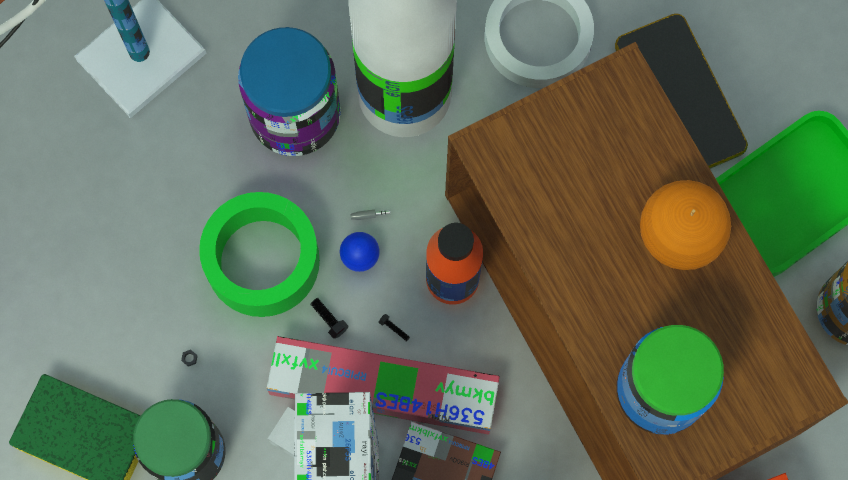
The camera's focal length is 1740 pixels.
| estimated 3D distance, the surface at (82, 444) to the tray seen at (792, 189) | 0.68 m |
| straight-line distance the ball seen at (359, 251) to the sponge seen at (77, 432) | 0.29 m |
| spatial distance the bolt seen at (393, 327) to the surface at (79, 176) | 0.33 m |
| camera range to the sponge seen at (77, 432) | 1.53 m |
